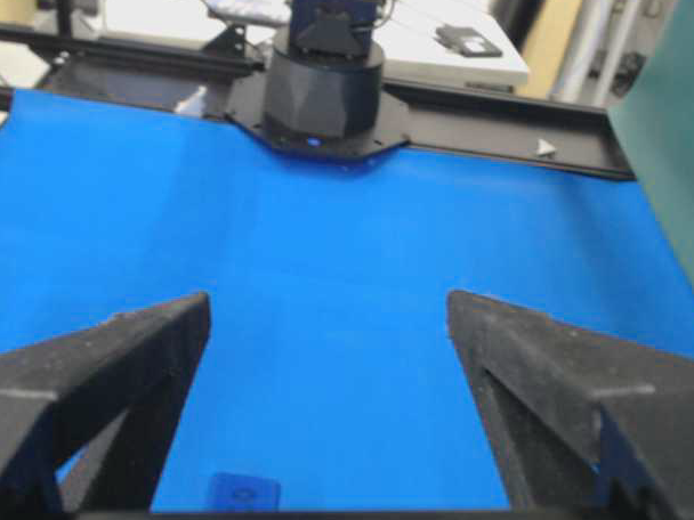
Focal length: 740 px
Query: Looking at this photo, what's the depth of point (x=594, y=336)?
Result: Looks like 11.3 centimetres.
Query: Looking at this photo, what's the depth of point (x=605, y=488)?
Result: Looks like 8.9 centimetres.
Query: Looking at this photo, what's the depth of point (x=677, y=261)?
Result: Looks like 70.4 centimetres.
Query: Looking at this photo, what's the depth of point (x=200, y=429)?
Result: Looks like 47.6 centimetres.
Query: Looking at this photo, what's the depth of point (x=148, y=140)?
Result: Looks like 71.9 centimetres.
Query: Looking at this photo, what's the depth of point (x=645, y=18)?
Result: Looks like 248.1 centimetres.
